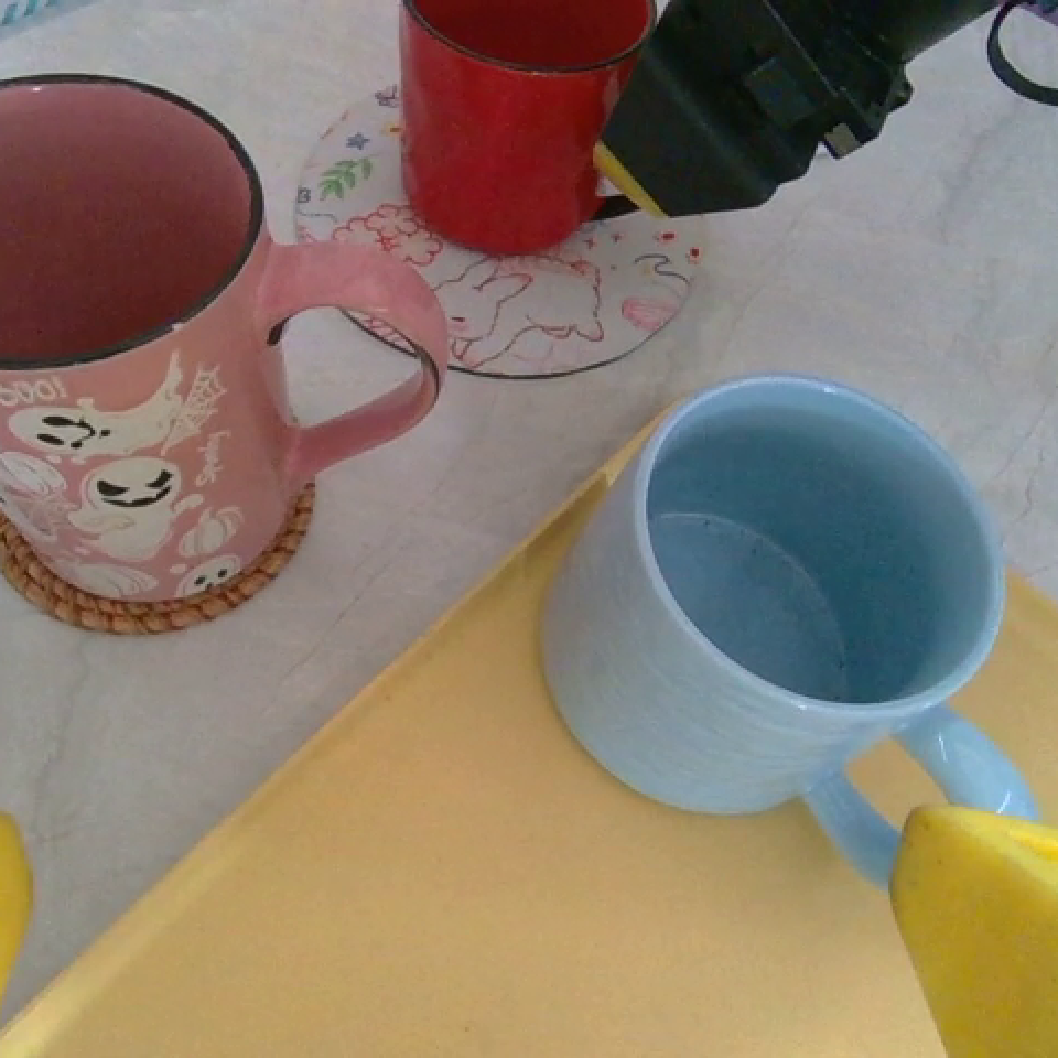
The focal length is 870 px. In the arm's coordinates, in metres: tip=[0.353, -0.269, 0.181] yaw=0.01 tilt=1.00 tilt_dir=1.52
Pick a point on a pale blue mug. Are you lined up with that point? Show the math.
Pale blue mug: at (774, 596)
Going straight down, the gripper lands at: (403, 973)
Gap right in the image: about 0.117 m
Gap up in the image: about 0.110 m
Image right, in the arm's axes = (cos(yaw), sin(yaw)) = (cos(0.01), sin(0.01)) = (1.000, 0.010)
Image up, in the arm's axes = (-sin(yaw), cos(yaw)) = (-0.010, 1.000)
Move = gap right * image right + gap up * image up = 0.117 * (1.000, 0.010) + 0.110 * (-0.010, 1.000) = (0.116, 0.111) m
New position = tip + move = (0.353, -0.269) + (0.116, 0.111) = (0.469, -0.158) m
Distance to move = sqrt(0.116^2 + 0.111^2) = 0.161 m
Lined up (within 0.02 m)? 0.161 >= 0.02, so no
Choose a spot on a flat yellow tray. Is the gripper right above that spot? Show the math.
Flat yellow tray: at (466, 882)
Going straight down, the gripper lands at: (403, 973)
Gap right in the image: about 0.016 m
Gap up in the image: about 0.023 m
Image right, in the arm's axes = (cos(yaw), sin(yaw)) = (cos(0.01), sin(0.01)) = (1.000, 0.010)
Image up, in the arm's axes = (-sin(yaw), cos(yaw)) = (-0.010, 1.000)
Move = gap right * image right + gap up * image up = 0.016 * (1.000, 0.010) + 0.023 * (-0.010, 1.000) = (0.016, 0.023) m
New position = tip + move = (0.353, -0.269) + (0.016, 0.023) = (0.369, -0.246) m
Distance to move = sqrt(0.016^2 + 0.023^2) = 0.028 m
Lined up (within 0.02 m)? 0.028 >= 0.02, so no
